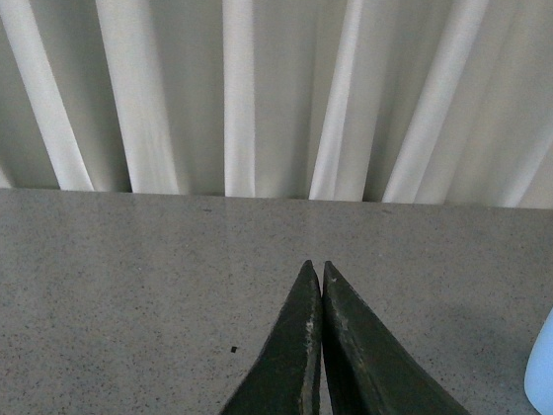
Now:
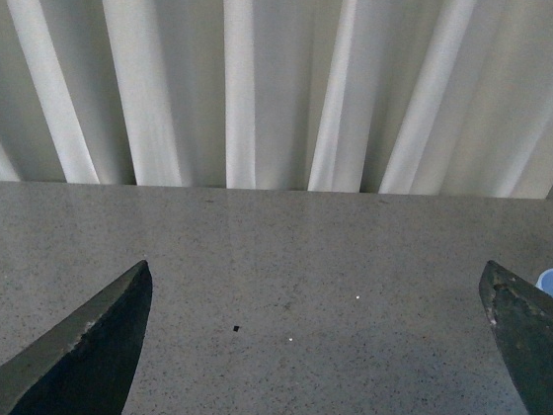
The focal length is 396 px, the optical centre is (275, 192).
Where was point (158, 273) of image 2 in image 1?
[153, 288]
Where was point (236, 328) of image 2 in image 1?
[234, 349]
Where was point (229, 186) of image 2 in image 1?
[228, 194]
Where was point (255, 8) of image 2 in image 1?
[255, 11]
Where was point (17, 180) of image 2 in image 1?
[8, 187]
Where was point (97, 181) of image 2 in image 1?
[91, 188]
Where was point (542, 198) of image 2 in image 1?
[551, 208]
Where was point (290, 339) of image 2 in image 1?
hidden
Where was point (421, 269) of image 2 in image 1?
[427, 284]
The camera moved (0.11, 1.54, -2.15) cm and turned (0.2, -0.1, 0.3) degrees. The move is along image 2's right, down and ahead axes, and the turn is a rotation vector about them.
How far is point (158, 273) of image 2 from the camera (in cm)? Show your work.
Match in image 1: (153, 288)
Lens distortion: small
With the camera's turn undone = (153, 288) rotated by (-0.2, 0.1, -0.3) degrees = (154, 290)
Parallax in y = 290 - 273 = 17 px
Pixels from centre = 290 - 192 = 98 px
Depth = (focal length * move down - pixels from centre * move ahead) / parallax = (396 * 1.54 - 98 * (-2.15)) / 17 = (609.84 - (-210.7)) / 17 = 820.54 / 17 = 48.3 cm
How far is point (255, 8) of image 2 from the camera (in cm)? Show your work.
Match in image 1: (255, 11)
Lens distortion: small
With the camera's turn undone = (255, 11) rotated by (-0.2, 0.1, -0.3) degrees = (255, 13)
Parallax in y = 13 - 8 = 5 px, too small to triangulate
Depth ≈ 48.4 cm
